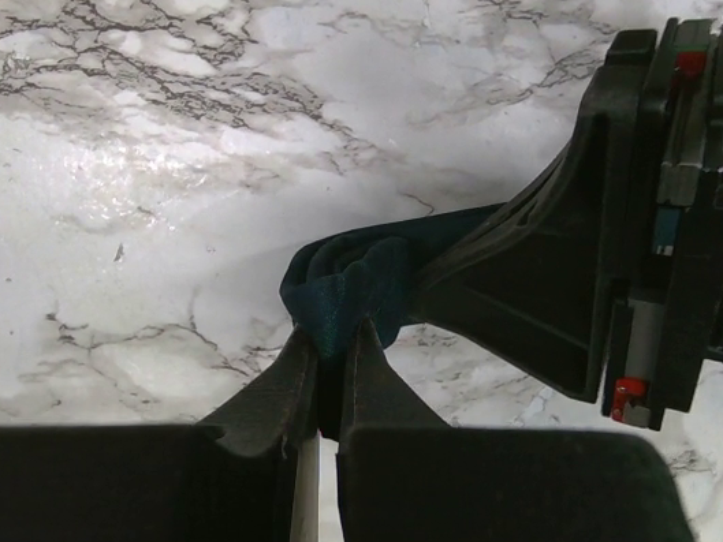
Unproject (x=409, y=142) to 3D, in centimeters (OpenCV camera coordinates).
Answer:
(2.0, -5.4, 22.3)

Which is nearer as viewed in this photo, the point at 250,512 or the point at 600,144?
the point at 250,512

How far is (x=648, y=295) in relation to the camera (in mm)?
133

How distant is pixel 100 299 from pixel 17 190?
0.051m

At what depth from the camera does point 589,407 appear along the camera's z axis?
255 millimetres

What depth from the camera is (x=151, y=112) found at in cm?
20.4

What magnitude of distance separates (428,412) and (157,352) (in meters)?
0.161

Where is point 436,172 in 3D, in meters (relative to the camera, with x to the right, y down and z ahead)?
(0.032, -0.042, 0.227)

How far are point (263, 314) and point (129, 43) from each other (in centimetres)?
11.6

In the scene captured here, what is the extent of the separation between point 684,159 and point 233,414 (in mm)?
95

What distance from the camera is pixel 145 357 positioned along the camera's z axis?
216mm

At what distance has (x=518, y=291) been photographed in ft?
0.562

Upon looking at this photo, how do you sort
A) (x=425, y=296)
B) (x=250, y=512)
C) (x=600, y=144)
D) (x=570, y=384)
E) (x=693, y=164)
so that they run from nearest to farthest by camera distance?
(x=250, y=512) → (x=693, y=164) → (x=600, y=144) → (x=570, y=384) → (x=425, y=296)

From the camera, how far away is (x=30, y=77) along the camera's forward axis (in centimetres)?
19.5

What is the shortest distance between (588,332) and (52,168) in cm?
19.7

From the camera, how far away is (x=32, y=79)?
19.5 centimetres

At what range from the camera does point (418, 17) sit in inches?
8.52

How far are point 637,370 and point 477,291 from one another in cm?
5.5

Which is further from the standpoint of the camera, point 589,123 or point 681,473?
point 681,473

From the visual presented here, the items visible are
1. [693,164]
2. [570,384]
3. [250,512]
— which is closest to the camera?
[250,512]

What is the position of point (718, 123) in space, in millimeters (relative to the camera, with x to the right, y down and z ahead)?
(72, -30, 107)

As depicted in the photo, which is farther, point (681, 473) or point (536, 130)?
point (681, 473)

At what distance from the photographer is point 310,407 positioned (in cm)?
8.7
